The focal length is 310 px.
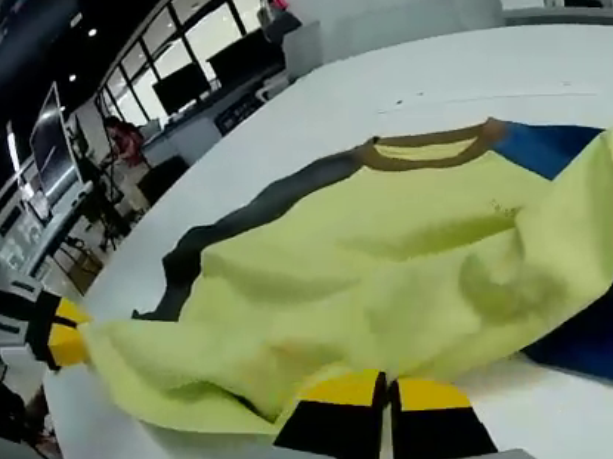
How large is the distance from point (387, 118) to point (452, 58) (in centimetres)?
28.5

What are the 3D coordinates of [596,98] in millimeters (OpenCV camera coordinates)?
(301, -150, 203)

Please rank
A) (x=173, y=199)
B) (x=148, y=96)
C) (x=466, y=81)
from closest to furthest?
1. (x=466, y=81)
2. (x=173, y=199)
3. (x=148, y=96)

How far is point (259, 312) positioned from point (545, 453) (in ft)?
0.571

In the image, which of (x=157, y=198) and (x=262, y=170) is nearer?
(x=262, y=170)

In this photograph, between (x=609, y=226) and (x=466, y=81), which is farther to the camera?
(x=466, y=81)

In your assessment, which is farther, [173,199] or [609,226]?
[173,199]

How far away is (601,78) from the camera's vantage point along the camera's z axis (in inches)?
8.84

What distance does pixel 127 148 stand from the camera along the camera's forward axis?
266.6 cm

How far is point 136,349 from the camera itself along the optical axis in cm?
15.6

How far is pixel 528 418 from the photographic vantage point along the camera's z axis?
0.083m

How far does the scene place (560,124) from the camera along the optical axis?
198 millimetres

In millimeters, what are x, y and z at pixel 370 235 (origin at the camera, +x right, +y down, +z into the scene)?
(41, 4, 198)

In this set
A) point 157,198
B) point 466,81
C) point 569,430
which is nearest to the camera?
point 569,430

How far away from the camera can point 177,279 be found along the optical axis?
28.5cm

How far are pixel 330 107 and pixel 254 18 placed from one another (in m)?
3.365

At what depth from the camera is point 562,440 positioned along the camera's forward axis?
0.067 m

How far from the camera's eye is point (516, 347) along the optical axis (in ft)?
0.299

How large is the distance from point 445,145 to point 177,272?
0.906ft

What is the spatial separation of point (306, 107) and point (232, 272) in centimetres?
45.3

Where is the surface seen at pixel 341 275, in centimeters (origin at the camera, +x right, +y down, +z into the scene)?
(2.0, 2.7, 17.8)

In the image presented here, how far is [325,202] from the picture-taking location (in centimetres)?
26.5

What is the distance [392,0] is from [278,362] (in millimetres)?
2689
